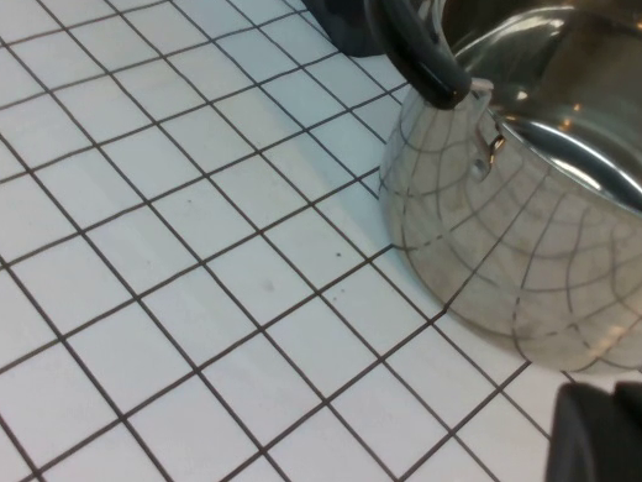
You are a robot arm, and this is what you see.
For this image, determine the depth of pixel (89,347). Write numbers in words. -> thirty-five centimetres
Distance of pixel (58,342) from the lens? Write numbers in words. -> thirty-five centimetres
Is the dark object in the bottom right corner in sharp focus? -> No, the dark object in the bottom right corner looks blurry.
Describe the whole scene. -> A shiny metal pot with a black handle sits on a white surface marked with a grid of dark lines. The grid is reflected in the side of the pot. Part of a dark object shows at the top edge, and another blurry dark shape is in the bottom right corner.
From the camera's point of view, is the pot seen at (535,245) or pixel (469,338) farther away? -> pixel (469,338)
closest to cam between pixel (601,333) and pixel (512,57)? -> pixel (601,333)
